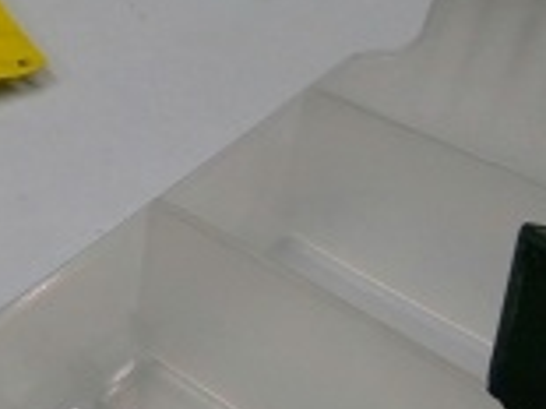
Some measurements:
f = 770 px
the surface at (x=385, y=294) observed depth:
26.8cm
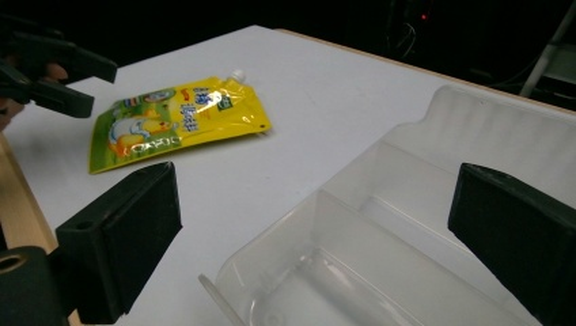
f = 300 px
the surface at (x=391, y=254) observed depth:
17.0cm
